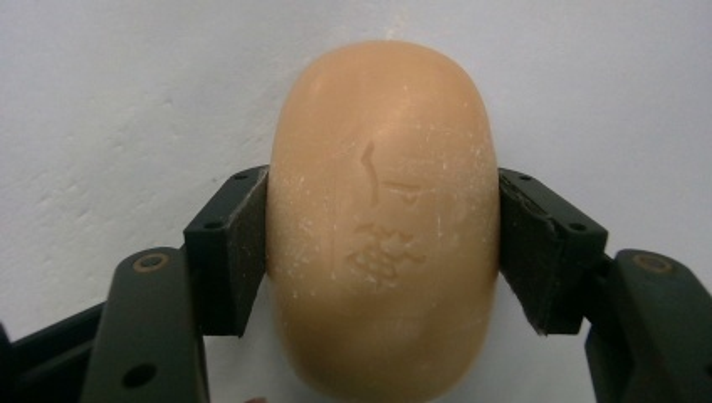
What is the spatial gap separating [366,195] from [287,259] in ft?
0.075

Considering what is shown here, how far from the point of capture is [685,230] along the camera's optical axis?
0.113m

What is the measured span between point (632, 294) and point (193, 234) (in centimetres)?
7.8

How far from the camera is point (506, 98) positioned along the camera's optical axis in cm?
11.5

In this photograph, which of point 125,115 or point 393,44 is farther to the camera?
point 125,115

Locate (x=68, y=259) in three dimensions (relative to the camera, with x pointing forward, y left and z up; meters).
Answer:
(0.107, 0.085, -0.017)

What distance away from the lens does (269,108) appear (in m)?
0.112

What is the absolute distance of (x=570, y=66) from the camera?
11.6 cm

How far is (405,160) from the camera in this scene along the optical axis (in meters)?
0.075

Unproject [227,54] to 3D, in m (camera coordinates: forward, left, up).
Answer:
(0.113, 0.040, 0.046)

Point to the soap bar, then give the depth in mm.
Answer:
(382, 219), 74 mm

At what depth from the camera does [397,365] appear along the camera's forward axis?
0.253 feet

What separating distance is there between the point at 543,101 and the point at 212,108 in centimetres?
10.3

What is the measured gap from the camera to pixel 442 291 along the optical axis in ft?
0.251

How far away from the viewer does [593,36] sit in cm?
11.7

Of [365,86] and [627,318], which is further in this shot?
[365,86]

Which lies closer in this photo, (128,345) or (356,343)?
(128,345)

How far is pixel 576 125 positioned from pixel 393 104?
7.2 cm
